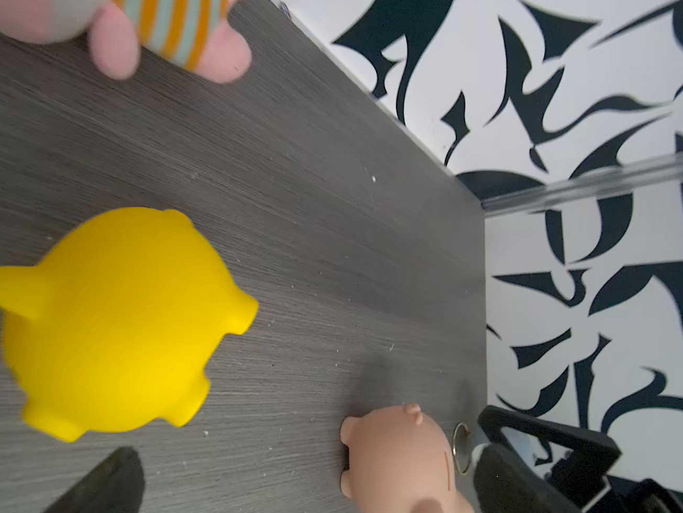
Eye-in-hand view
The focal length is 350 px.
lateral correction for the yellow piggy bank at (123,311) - Left.
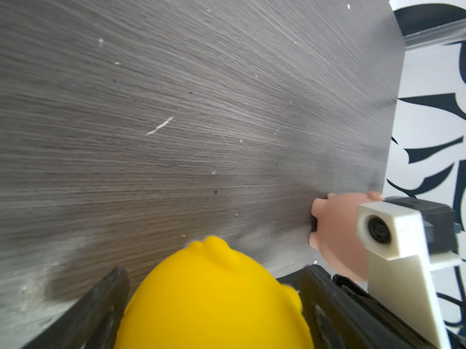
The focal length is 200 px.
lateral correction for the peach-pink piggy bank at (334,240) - Right.
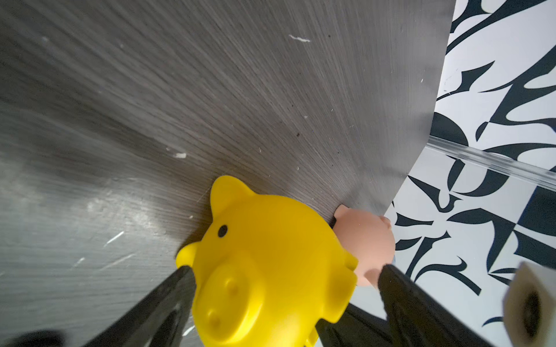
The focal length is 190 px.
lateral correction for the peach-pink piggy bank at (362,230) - Right.
